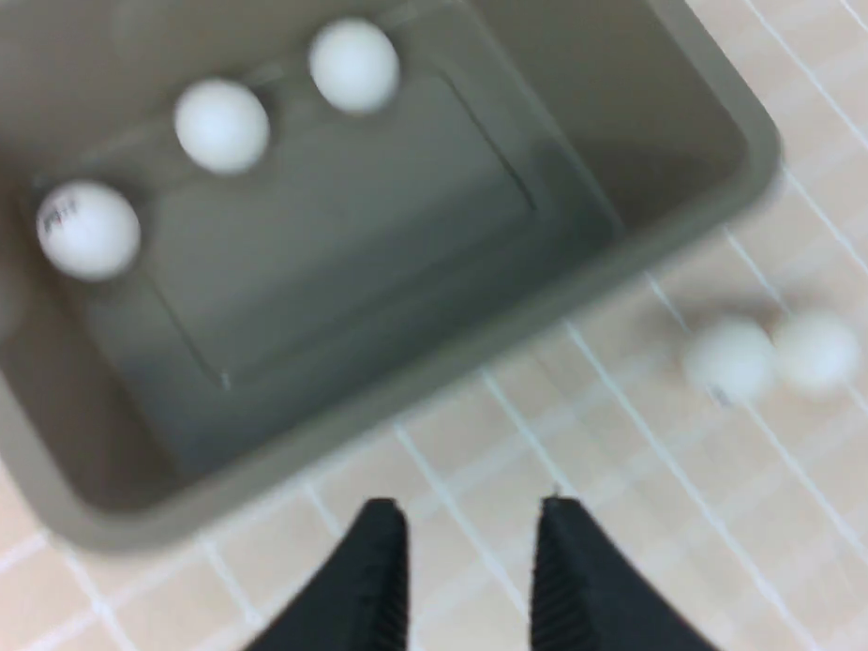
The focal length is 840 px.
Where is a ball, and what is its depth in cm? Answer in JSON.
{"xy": [354, 57], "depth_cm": 36.4}
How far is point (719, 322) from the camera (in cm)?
36.2
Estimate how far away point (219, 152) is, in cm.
35.3
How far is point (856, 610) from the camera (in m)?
0.37
